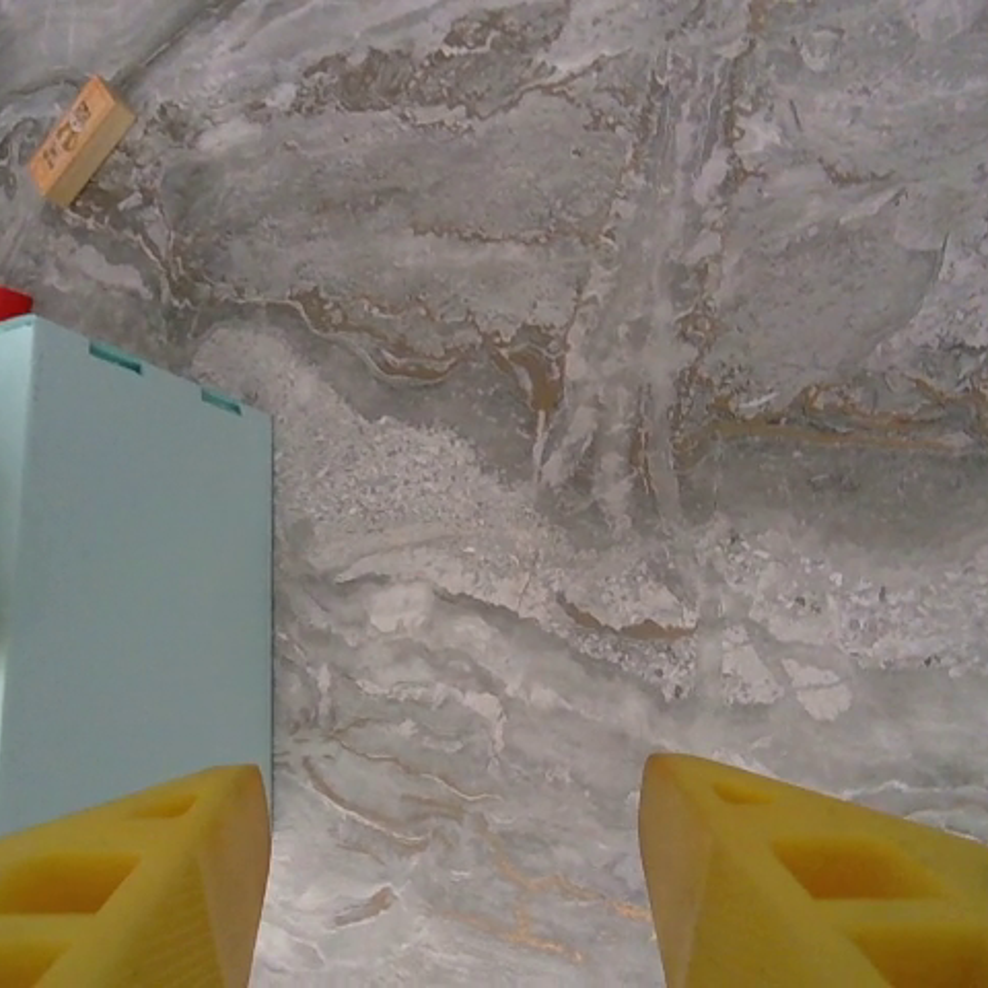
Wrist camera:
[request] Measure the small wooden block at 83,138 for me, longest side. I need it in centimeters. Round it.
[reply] That's around 6 cm.
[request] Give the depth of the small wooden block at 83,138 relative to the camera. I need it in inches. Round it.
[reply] It's roughly 15 in from the lens.
